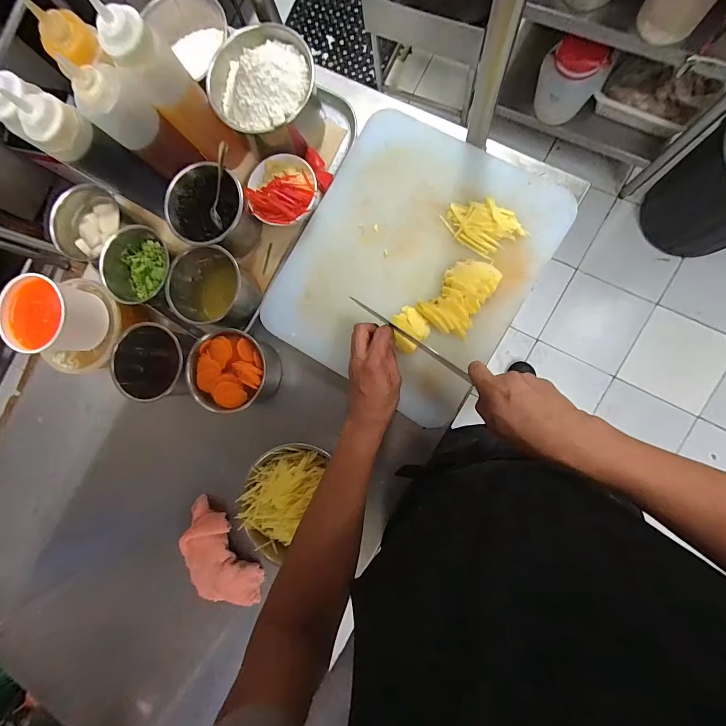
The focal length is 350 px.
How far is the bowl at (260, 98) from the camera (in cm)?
53.0
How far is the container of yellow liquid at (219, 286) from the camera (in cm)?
54.9
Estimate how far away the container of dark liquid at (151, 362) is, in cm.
57.6
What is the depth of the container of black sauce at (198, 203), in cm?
54.7
